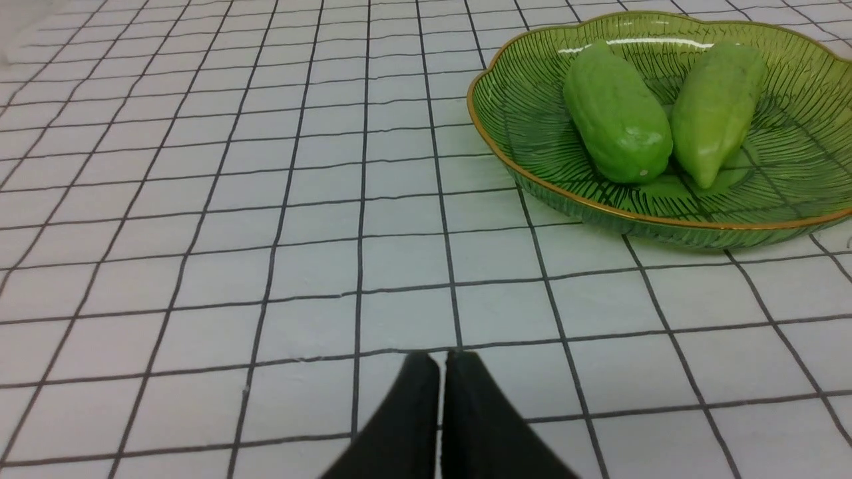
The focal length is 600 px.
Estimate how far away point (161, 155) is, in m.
0.411
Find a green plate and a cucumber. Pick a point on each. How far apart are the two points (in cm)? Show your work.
Green plate: at (779, 195), depth ≈ 34.2 cm
Cucumber: at (616, 112), depth ≈ 34.1 cm
Offset in the image plane ≈ 10.4 cm
Depth offset = 34.2 − 34.1 = 0.1 cm
Total distance = √(offset in the image plane² + depth offset²) = √(10.4² + 0.1²) = 10.4 cm
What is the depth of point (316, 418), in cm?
25.0
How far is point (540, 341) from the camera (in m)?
0.276
